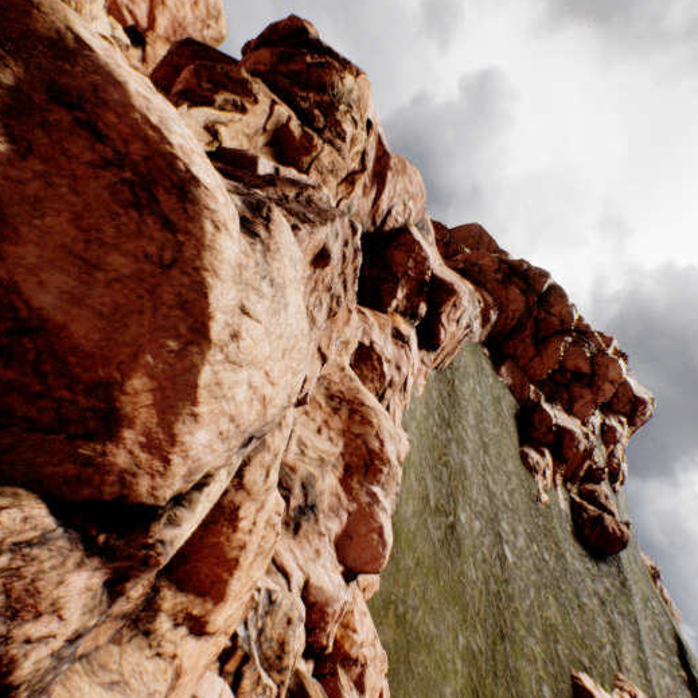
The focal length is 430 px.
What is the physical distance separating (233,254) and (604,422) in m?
73.5

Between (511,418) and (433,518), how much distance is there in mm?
23787

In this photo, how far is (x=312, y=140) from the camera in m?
14.9

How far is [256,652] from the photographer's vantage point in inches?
393

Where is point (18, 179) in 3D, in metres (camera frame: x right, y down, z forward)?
(-2.47, -1.27, 3.29)

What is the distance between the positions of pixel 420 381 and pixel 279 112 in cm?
1848

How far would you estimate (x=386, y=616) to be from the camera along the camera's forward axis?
1928cm

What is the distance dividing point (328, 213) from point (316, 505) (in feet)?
29.9

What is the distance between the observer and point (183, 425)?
3589 mm

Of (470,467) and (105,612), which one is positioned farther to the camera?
(470,467)

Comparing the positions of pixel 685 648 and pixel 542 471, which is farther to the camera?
pixel 685 648

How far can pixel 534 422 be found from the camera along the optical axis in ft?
158

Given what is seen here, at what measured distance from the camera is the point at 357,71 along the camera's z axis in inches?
645

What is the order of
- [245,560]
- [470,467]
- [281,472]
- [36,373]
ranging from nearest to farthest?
[36,373], [245,560], [281,472], [470,467]

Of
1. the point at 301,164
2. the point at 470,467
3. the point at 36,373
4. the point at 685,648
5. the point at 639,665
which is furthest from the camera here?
the point at 685,648

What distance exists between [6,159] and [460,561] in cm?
2959

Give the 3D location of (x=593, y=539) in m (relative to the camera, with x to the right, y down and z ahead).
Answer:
(26.80, 20.85, 46.25)

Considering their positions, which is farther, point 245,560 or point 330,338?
point 330,338

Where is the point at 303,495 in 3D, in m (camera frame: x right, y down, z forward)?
(-1.41, 4.60, 13.54)

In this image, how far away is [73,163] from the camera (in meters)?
3.48

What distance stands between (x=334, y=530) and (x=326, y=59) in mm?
16715

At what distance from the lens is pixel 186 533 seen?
3703mm

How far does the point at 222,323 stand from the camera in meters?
3.79
